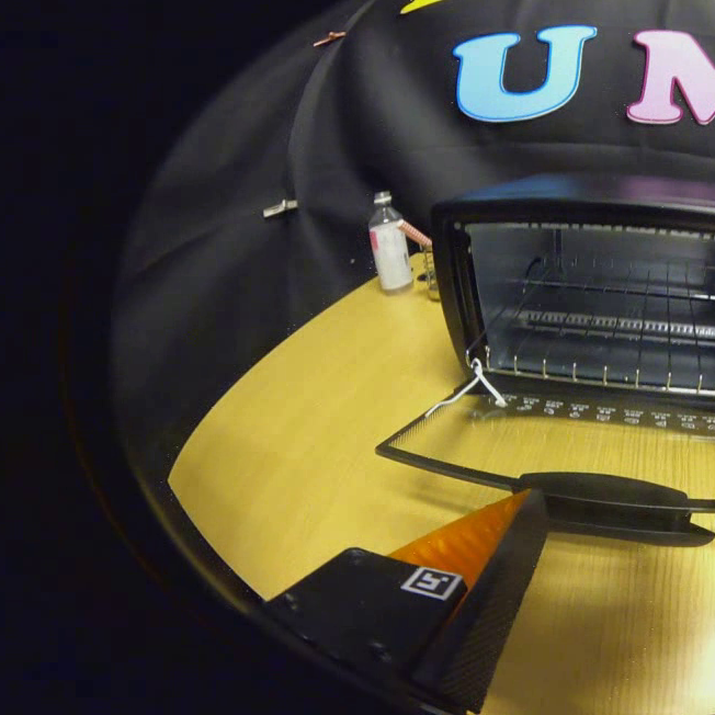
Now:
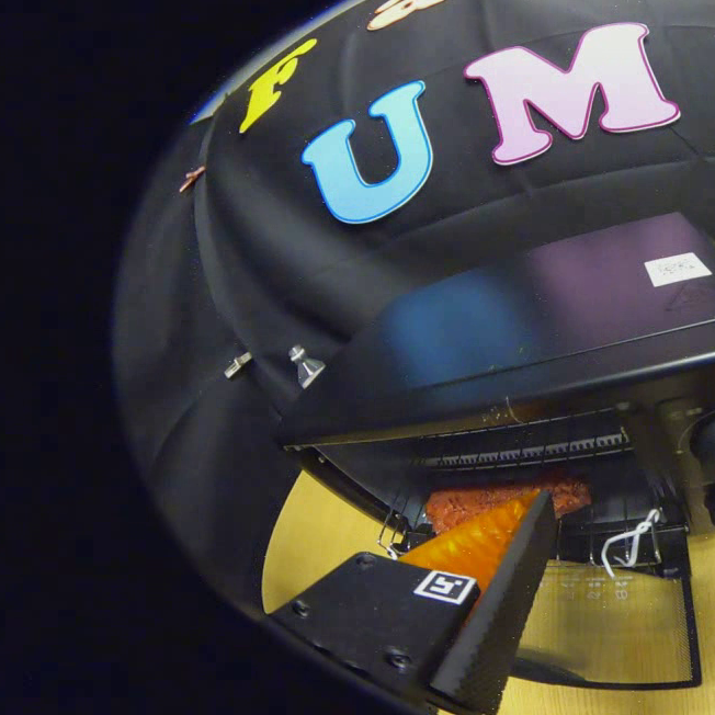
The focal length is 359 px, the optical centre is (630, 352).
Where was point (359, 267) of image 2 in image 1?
[458, 155]
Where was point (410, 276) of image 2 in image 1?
[501, 183]
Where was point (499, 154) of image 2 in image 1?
[633, 110]
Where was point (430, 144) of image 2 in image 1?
[578, 80]
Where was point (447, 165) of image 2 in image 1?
[583, 102]
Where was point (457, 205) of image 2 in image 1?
[576, 137]
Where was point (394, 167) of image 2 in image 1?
[537, 86]
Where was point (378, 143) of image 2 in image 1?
[533, 62]
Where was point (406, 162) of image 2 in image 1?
[550, 86]
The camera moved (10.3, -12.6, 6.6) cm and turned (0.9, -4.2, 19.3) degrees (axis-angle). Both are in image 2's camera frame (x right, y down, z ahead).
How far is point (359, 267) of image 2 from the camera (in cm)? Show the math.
Same point in image 1: (458, 155)
Lens distortion: too large to triangulate
Depth by eye ≈ 59.3 cm
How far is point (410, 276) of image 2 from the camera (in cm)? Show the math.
Same point in image 1: (501, 183)
Lens distortion: too large to triangulate
Depth by eye ≈ 63.7 cm
